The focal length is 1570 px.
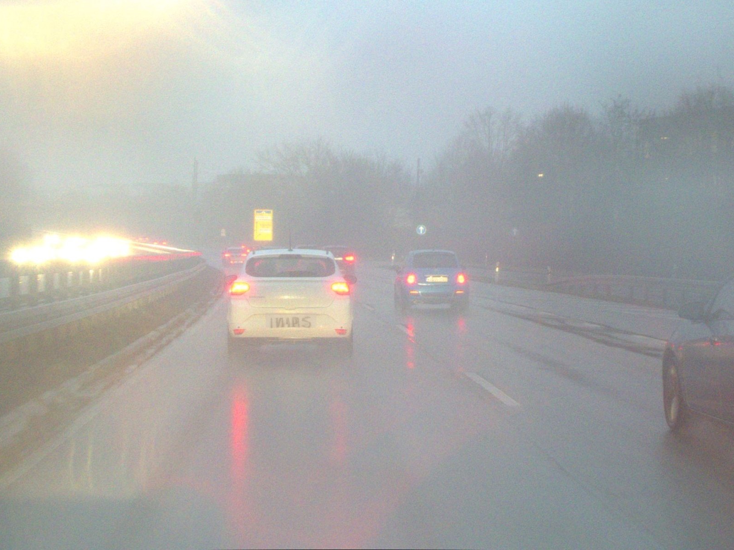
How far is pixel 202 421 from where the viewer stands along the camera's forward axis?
20.0 meters

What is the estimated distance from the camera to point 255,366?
793 inches

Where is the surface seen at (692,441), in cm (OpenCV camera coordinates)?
(251, 128, 1221)

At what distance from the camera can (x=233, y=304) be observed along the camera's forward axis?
20.2 m

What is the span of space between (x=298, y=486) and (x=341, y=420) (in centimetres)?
100

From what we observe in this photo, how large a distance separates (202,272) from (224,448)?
88.9 inches

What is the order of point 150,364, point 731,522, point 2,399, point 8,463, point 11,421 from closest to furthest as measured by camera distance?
point 731,522 < point 8,463 < point 11,421 < point 2,399 < point 150,364

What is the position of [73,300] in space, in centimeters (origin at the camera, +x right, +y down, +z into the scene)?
(-424, 37, 2262)

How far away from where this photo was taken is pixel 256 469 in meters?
20.0

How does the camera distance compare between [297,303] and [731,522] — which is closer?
[731,522]

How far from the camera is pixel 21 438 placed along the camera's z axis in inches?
482

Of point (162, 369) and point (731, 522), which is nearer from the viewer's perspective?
point (731, 522)

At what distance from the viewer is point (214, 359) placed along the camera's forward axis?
2009cm

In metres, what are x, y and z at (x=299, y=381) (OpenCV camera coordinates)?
(-0.87, 1.35, 20.19)

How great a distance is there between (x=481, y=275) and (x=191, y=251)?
56.0ft

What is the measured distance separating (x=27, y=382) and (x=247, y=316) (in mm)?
4415

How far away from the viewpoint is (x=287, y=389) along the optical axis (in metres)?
20.1

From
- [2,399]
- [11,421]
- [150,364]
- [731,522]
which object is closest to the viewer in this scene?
[731,522]

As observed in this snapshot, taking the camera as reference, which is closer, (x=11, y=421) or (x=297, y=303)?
(x=11, y=421)

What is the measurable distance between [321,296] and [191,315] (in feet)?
5.58

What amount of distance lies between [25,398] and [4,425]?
6.13 ft

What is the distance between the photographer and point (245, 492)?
65.2ft

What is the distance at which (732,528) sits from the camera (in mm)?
8934
